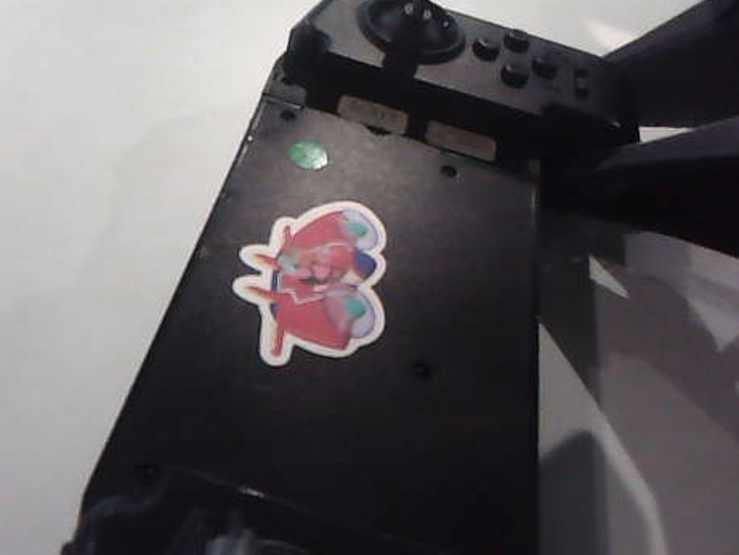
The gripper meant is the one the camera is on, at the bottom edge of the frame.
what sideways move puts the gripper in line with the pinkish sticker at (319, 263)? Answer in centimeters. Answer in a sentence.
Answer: Taken left-right from the claw, the pinkish sticker at (319, 263) is located 1.6 cm right.
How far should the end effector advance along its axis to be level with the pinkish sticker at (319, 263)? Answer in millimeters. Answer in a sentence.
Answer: In the pointing direction, the distance still to close between the jaws and the pinkish sticker at (319, 263) is 77 mm.
